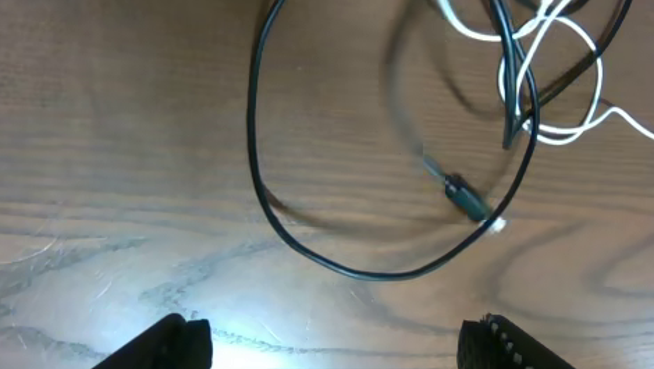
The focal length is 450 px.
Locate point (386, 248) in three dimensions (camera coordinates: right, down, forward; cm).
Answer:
(3.8, 4.1, 28.9)

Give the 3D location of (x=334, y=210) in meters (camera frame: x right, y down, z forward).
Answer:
(0.005, 0.016, 0.278)

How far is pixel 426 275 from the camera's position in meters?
0.298

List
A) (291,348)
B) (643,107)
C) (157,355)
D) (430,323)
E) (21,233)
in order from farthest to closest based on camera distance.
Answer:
(643,107) > (430,323) > (291,348) > (21,233) > (157,355)

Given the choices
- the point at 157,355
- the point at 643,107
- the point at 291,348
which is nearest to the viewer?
the point at 157,355

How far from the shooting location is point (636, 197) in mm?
347

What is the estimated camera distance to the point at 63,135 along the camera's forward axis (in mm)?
235

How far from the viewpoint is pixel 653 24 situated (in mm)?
345

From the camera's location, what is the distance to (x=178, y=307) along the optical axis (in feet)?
0.836

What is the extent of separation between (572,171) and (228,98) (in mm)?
250

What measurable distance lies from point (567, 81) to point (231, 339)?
0.289m

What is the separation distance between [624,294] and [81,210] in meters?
0.386

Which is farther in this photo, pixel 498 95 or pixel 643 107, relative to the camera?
pixel 643 107

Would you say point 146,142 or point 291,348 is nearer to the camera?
point 146,142

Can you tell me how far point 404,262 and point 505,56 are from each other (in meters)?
0.156

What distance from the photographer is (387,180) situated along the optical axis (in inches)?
11.30

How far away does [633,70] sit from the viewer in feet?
1.119

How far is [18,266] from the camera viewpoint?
0.232 m

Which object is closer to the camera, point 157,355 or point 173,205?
point 157,355

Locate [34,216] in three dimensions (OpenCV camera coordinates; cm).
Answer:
(-15.0, 1.6, 23.3)

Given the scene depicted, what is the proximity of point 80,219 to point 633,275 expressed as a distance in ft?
1.288

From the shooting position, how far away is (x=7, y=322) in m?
0.232

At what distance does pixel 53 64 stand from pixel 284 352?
0.203 metres
